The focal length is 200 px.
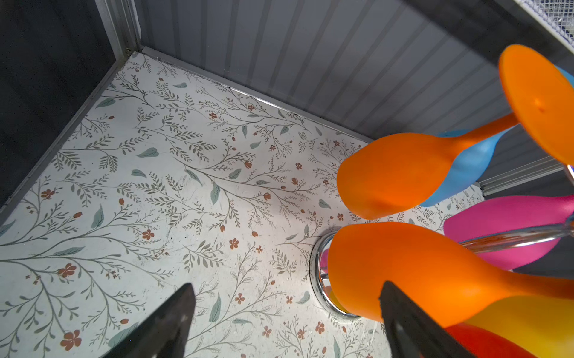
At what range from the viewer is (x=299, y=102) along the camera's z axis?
56.2 centimetres

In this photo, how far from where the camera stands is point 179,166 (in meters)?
0.36

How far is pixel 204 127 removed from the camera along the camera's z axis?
1.362 feet

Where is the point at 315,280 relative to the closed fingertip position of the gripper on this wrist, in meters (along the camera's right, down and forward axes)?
(0.052, 0.120, 0.270)

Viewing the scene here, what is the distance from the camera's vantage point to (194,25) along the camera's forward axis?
0.42 m

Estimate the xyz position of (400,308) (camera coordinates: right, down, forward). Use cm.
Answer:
(4.4, 4.7, 7.8)

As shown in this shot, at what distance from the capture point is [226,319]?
0.30 metres

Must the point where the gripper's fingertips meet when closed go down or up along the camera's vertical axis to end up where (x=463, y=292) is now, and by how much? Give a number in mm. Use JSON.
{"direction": "down", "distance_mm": 20}

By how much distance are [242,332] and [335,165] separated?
1.221ft

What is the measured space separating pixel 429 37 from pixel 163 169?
21.95 inches

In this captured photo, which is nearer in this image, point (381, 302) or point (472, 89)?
point (381, 302)

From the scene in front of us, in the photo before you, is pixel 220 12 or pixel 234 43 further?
pixel 234 43

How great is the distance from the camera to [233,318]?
0.30 meters

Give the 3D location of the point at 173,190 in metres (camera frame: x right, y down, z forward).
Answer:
(-0.195, 0.018, 0.343)

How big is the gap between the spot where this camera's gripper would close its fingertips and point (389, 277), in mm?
101

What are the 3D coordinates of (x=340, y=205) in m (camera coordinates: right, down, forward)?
(0.122, 0.055, 0.462)

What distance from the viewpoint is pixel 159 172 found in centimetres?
34.7

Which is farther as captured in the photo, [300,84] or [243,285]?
[300,84]

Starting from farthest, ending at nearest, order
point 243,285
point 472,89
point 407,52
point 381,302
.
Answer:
point 472,89, point 407,52, point 243,285, point 381,302

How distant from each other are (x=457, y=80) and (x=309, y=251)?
1.623ft

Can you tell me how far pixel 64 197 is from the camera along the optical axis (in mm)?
286

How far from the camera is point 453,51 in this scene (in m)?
0.41

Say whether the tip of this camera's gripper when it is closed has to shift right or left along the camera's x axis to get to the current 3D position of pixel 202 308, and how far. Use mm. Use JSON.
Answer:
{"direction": "left", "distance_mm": 123}

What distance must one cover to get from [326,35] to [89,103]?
0.47 metres

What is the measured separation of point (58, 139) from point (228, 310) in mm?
380

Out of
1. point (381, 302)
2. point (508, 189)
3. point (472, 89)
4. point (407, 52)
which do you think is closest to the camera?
point (381, 302)

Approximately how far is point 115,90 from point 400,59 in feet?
1.89
